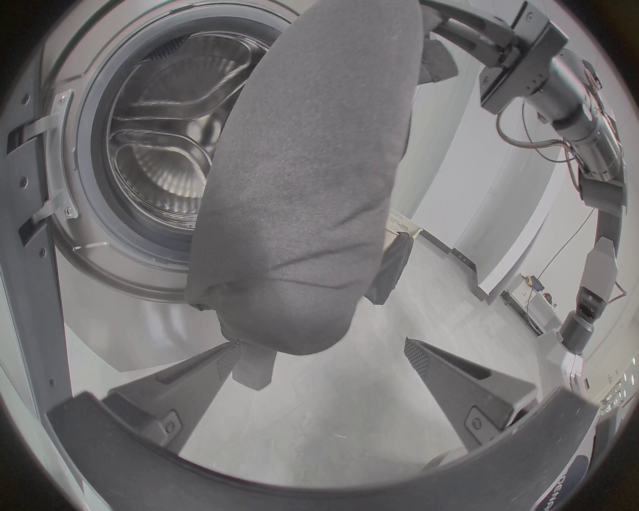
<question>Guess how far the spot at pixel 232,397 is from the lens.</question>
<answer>I'd estimate 31.6cm.</answer>
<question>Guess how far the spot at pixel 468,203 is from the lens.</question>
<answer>I'd estimate 163.6cm.</answer>
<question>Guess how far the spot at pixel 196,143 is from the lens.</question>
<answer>I'd estimate 31.4cm.</answer>
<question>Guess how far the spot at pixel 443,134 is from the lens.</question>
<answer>I'd estimate 136.8cm.</answer>
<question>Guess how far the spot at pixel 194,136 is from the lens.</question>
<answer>I'd estimate 30.3cm.</answer>
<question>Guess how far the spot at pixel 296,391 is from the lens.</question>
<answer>I'd estimate 38.1cm.</answer>
